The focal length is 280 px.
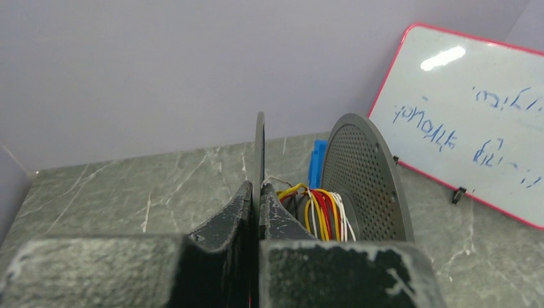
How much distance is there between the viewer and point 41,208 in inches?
23.81

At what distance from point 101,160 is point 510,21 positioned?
1040mm

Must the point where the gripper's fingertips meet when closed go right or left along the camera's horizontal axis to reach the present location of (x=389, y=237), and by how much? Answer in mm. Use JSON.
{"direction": "right", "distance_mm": 62}

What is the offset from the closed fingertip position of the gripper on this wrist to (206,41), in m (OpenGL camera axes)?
(-0.124, 0.245, -0.401)

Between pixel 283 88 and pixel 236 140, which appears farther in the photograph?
pixel 236 140

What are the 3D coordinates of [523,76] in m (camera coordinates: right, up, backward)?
(0.476, 0.149, -0.517)

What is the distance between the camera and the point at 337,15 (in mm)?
562

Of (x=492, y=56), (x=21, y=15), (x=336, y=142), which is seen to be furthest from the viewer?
(x=492, y=56)

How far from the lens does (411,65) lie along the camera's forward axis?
61.7 centimetres

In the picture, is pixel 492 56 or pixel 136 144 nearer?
pixel 492 56

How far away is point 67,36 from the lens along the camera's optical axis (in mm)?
497

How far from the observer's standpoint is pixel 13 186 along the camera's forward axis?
63.0cm

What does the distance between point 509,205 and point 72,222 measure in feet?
2.995

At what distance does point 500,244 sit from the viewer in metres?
0.549

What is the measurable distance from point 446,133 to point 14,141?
0.969 m

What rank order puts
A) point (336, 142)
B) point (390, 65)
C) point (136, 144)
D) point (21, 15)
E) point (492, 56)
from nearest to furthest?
point (336, 142)
point (21, 15)
point (492, 56)
point (390, 65)
point (136, 144)

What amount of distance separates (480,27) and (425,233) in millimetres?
491

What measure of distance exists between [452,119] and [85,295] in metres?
0.704

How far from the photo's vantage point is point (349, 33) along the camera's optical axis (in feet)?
1.946

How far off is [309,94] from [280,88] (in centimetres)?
7.8

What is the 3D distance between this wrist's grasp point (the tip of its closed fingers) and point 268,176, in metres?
0.511

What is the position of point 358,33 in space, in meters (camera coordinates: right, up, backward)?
(0.190, 0.266, -0.597)

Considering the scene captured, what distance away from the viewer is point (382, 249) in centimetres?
3.4

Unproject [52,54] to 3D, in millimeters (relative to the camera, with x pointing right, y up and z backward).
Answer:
(-410, 190, -512)

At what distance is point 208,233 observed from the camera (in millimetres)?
81

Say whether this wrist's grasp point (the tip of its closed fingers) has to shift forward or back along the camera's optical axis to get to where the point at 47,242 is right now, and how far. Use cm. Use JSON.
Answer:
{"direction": "back", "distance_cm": 11.5}

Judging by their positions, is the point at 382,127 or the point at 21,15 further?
the point at 382,127
